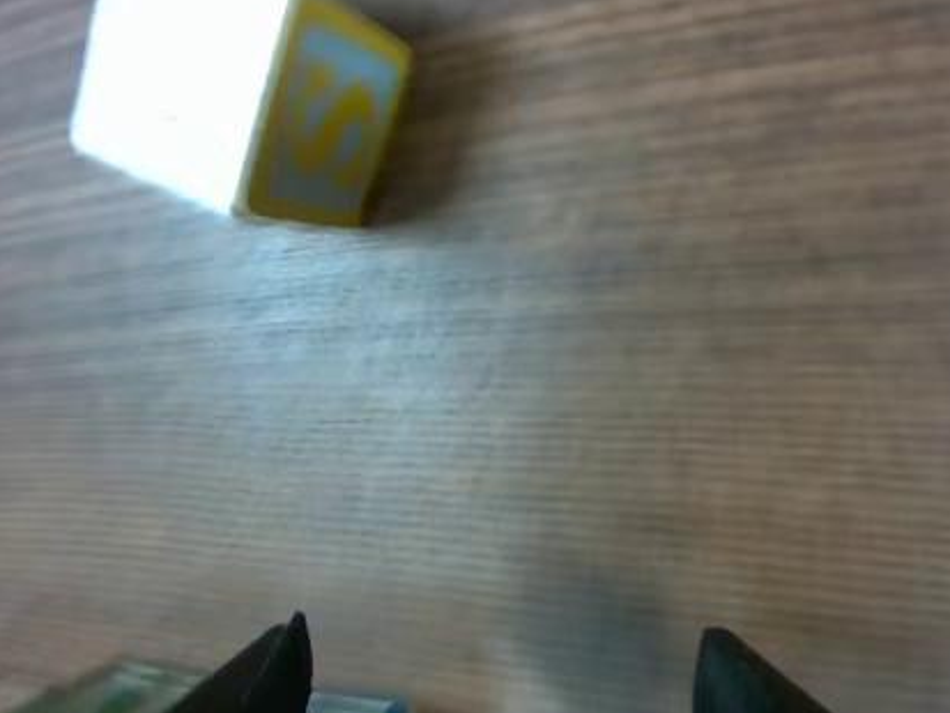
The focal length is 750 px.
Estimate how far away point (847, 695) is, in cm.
10.1
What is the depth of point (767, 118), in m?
0.099
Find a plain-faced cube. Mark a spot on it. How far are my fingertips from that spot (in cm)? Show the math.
Where the fingertips would meet: pixel (499, 663), depth ≈ 9.5 cm
Plain-faced cube: pixel (244, 79), depth ≈ 9.3 cm
Ahead = object depth - fingertip depth = 9.3 - 9.5 = -0.2 cm
Right of the fingertips ≈ -3.2 cm
Down from the fingertips ≈ -7.4 cm
Distance = sqrt(ahead^2 + right^2 + down^2) = sqrt((-0.2)^2 + (-3.2)^2 + (-7.4)^2) = 8.1 cm
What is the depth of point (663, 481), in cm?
10.8
